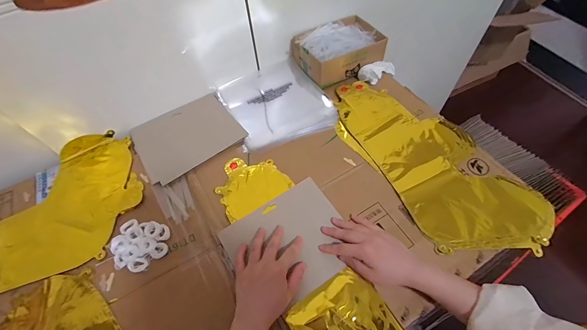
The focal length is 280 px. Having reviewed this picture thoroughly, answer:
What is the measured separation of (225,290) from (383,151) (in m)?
0.376

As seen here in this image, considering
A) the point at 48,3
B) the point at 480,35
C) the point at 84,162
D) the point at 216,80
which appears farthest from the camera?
the point at 480,35

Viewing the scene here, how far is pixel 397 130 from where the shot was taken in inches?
22.68

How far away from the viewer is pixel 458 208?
1.607ft

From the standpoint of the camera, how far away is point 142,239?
1.531ft

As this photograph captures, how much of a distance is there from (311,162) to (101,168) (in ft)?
1.394

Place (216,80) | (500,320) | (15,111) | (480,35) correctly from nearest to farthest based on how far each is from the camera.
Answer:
(500,320), (15,111), (216,80), (480,35)

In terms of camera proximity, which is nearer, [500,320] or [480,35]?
[500,320]

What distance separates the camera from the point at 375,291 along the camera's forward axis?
41.7 cm

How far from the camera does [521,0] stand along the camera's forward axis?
120.0 cm

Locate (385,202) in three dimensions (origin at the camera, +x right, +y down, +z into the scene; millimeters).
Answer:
(163, 68, 497)

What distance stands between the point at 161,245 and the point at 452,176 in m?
0.529

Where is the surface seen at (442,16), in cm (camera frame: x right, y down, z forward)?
(60.6, -60.1, 114.4)

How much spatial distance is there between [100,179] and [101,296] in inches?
9.07

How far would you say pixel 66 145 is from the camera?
0.575 meters

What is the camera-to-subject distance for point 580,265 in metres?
1.212

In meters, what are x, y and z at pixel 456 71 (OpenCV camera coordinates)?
(0.756, -0.429, 1.301)

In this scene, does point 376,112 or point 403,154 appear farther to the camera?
point 376,112

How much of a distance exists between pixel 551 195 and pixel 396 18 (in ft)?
3.021

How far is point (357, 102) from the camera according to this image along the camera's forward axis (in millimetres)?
615

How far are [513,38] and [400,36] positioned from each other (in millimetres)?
588

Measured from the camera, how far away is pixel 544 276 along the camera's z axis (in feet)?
4.116

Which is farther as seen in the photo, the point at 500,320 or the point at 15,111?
the point at 15,111
